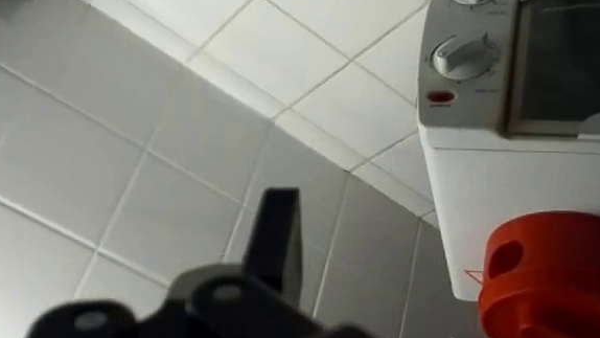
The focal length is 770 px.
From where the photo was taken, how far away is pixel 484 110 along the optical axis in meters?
0.475

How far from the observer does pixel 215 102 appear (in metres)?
0.805

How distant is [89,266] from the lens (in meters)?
0.670

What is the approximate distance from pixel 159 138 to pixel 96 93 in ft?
0.233

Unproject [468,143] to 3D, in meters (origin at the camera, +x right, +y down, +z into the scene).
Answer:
(0.107, -0.016, 0.477)

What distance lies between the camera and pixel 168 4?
741 millimetres

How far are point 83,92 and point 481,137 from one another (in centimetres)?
40.6

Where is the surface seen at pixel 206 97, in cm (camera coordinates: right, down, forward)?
(-9.6, -7.4, 80.0)

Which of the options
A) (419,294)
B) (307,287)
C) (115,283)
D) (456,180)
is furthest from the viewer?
(419,294)

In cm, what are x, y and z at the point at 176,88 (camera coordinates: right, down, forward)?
(-12.4, -8.2, 78.3)

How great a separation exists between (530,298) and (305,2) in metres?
0.345

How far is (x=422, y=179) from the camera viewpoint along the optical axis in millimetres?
850

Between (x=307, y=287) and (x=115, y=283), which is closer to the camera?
(x=115, y=283)

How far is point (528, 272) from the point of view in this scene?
0.487 metres

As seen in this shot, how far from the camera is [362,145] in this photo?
842 mm

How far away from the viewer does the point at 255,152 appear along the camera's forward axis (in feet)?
2.649

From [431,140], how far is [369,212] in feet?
1.259

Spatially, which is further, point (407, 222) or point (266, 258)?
point (407, 222)

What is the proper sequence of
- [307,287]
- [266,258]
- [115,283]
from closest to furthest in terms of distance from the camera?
1. [266,258]
2. [115,283]
3. [307,287]

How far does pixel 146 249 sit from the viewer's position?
27.69 inches

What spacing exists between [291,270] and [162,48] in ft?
2.239

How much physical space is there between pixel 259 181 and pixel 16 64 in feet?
0.836

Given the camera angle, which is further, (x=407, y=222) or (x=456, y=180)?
(x=407, y=222)
